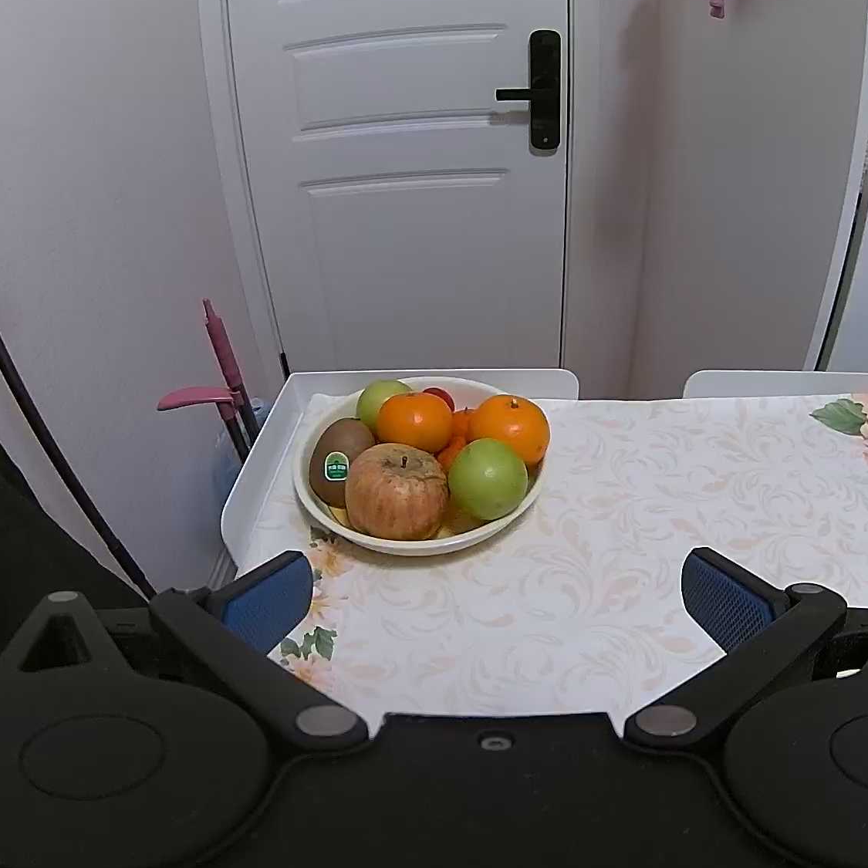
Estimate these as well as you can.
If the two objects were slid sideways until they lined up along the camera's line of sight, which would block the other from view, the green apple at [488, 480] or the pink handle?
Answer:
the green apple
Pushing the pink handle from its left side in the image, would it travel toward the edge or the middle of the photo?
Answer:
the middle
If a spotlight sweeping sideways lit the green apple at [488, 480] first and then the pink handle, which way was it moving, right or left?
Answer:
left
To start with the leftmost of the two items in the image, which should the arm pick up, the green apple at [488, 480] or the kiwi?
Answer:
the kiwi
